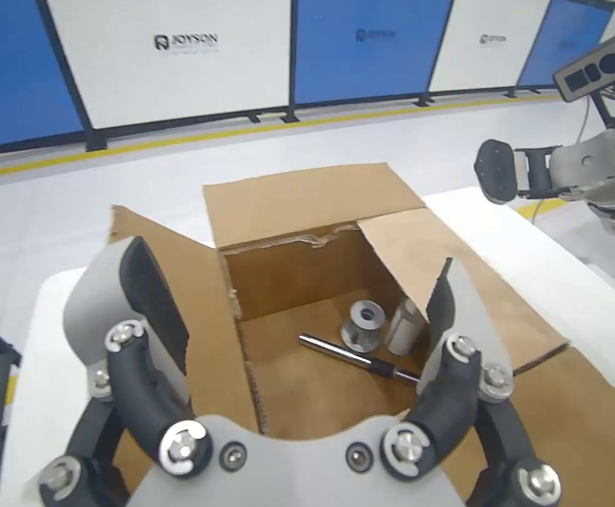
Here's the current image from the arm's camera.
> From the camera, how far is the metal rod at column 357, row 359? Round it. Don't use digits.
sixteen inches
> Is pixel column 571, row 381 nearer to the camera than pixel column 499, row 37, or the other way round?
pixel column 571, row 381
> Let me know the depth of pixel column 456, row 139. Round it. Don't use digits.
ninety-five inches
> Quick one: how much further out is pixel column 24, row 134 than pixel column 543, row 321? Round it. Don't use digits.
fifty-eight inches
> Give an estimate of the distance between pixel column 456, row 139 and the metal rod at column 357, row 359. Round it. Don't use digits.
one hundred inches
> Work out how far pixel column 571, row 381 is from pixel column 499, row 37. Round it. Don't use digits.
one hundred forty-four inches
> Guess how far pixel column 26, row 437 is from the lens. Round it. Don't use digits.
thirteen inches
